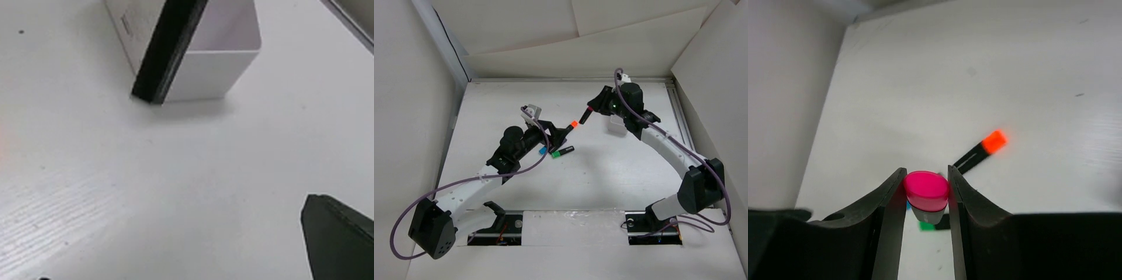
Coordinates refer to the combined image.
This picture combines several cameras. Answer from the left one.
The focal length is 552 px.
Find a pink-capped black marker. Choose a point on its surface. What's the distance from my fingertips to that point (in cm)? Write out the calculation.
Where the fingertips would meet: pixel (144, 205), depth ~ 14.9 cm
Pink-capped black marker: pixel (180, 18), depth ~ 25.1 cm
Ahead = object depth - fingertip depth = 25.1 - 14.9 = 10.2 cm
Right of the fingertips ~ 1.3 cm
Down from the fingertips ~ -7.4 cm
Straight-line distance = sqrt(ahead**2 + right**2 + down**2) = sqrt(10.2**2 + 1.3**2 + (-7.4)**2) = 12.7 cm
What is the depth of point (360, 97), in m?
0.637
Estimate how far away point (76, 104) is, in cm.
46.9
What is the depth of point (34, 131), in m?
0.436
